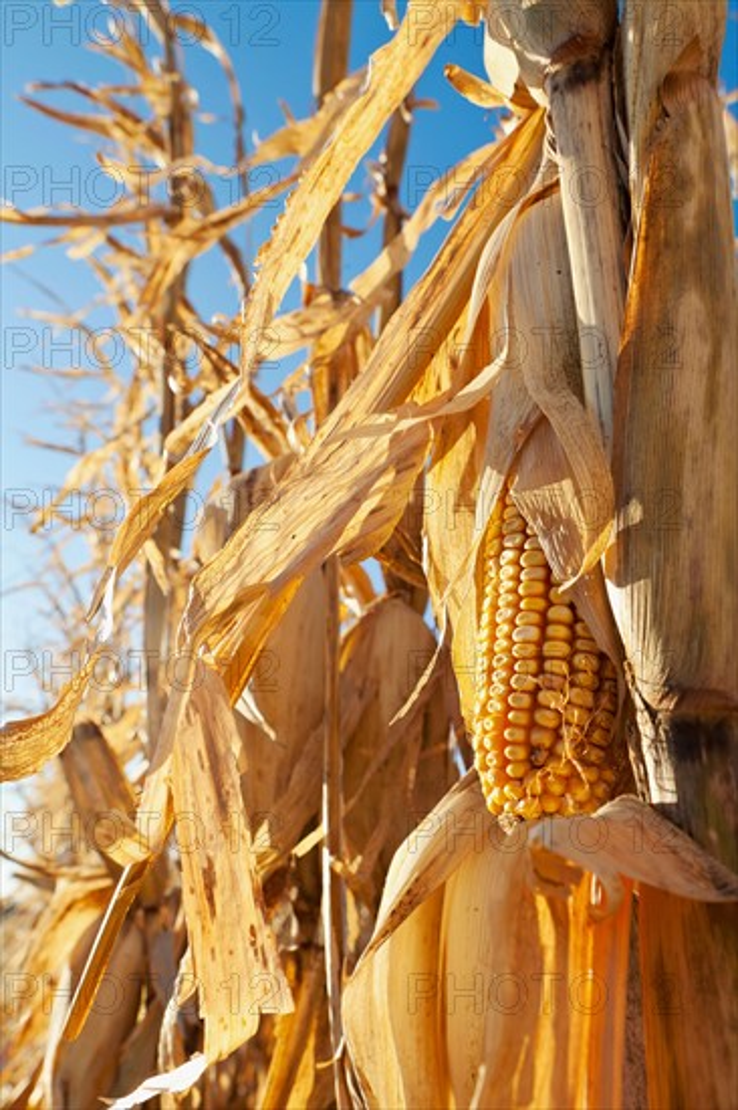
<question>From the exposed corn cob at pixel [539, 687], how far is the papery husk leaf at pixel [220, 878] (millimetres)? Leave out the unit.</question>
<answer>133</answer>
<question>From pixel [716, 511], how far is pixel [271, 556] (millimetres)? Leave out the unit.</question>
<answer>176</answer>
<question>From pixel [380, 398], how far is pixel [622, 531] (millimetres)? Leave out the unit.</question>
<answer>154</answer>
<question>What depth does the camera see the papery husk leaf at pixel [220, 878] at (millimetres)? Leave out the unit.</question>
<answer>628</answer>
